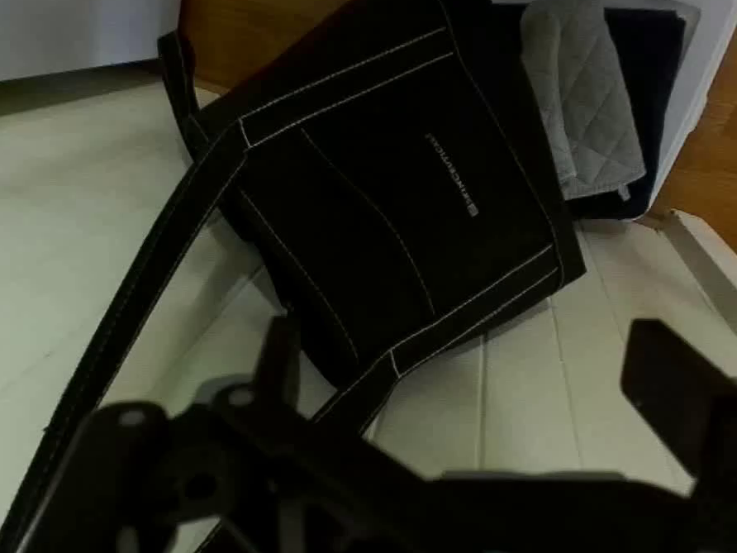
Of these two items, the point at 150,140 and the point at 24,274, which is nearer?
the point at 24,274

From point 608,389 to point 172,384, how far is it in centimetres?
41.4

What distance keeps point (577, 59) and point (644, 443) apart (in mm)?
592

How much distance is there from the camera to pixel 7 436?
37.0 cm

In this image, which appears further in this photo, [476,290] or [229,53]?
[229,53]

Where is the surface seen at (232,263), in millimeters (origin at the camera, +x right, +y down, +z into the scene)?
(-147, -14, 649)

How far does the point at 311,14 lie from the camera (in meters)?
1.180

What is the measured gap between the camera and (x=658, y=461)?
1.706 feet

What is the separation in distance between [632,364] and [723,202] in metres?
1.160

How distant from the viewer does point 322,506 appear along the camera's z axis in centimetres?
8.9

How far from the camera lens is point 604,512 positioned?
3.54 inches

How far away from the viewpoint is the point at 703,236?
3.443 ft

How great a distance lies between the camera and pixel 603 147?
0.926 m

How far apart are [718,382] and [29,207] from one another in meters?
0.663

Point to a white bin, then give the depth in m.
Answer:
(708, 45), 0.931 m

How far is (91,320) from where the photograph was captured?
489mm

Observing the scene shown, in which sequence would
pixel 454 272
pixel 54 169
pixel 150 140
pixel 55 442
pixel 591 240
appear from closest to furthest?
1. pixel 55 442
2. pixel 454 272
3. pixel 54 169
4. pixel 150 140
5. pixel 591 240

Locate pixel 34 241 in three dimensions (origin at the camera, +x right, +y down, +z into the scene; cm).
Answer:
(-32.1, -3.3, 57.0)
